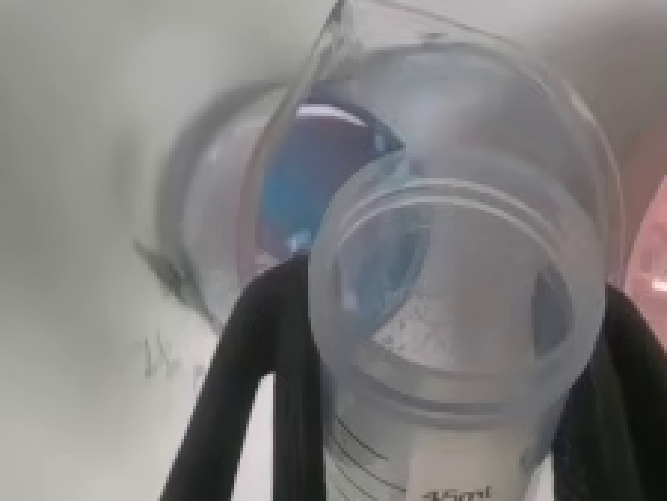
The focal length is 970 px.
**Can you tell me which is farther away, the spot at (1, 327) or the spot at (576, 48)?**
The spot at (576, 48) is farther.

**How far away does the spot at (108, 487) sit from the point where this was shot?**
273 millimeters or so.

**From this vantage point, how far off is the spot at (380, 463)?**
108 millimeters from the camera.

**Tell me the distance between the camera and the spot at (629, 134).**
The camera is 315 millimeters from the spot at (629, 134).

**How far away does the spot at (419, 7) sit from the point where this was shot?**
Approximately 291 millimeters.

